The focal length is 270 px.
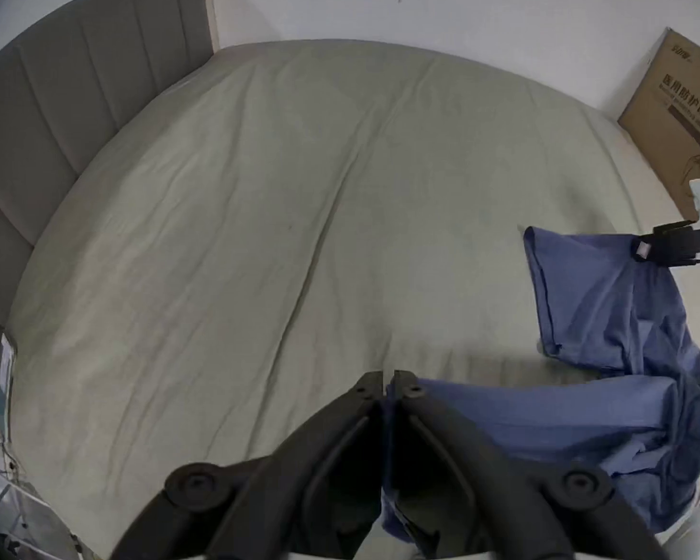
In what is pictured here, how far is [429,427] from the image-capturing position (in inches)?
2.83

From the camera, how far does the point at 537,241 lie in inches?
10.21

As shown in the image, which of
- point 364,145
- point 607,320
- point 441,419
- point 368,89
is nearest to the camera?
point 441,419

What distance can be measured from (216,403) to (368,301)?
157 mm

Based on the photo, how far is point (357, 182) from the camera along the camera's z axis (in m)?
0.299

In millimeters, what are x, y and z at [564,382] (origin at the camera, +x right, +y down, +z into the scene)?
(199, 104, 192)

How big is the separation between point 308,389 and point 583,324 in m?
0.273

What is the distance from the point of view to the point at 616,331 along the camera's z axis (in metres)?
0.195

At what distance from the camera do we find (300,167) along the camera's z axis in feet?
1.022

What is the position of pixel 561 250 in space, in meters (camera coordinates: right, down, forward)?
(0.245, -0.031, 0.251)

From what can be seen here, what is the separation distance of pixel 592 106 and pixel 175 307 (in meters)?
1.250

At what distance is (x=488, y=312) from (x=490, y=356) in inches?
1.63

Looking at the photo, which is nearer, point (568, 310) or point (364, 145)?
point (568, 310)

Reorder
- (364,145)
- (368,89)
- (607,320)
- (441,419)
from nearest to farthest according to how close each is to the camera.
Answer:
(441,419) < (607,320) < (364,145) < (368,89)

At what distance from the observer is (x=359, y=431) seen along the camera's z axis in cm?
7.6

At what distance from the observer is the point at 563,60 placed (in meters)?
0.478

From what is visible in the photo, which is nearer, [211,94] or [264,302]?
[264,302]

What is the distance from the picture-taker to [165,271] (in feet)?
0.815

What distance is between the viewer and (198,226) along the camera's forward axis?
0.273 metres

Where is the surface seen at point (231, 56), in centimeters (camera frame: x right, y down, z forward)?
(-36.9, -62.8, 56.4)

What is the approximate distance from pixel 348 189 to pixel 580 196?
361 millimetres

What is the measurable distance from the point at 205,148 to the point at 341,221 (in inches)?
9.99
